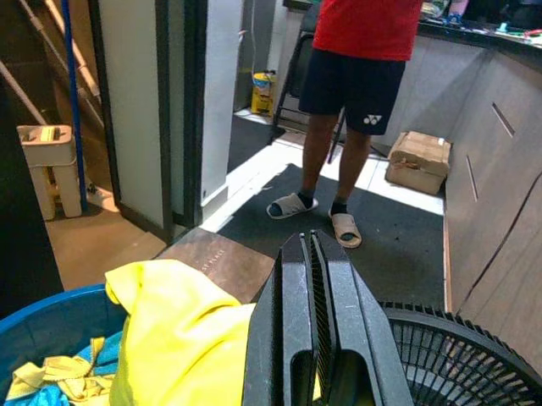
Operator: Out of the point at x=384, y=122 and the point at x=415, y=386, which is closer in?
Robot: point at x=415, y=386
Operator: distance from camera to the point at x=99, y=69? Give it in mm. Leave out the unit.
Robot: 1069
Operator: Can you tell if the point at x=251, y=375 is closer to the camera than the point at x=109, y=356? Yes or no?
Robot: Yes.
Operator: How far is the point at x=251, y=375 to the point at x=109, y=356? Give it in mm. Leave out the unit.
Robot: 499
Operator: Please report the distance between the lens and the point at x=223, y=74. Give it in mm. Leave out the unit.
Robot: 1179
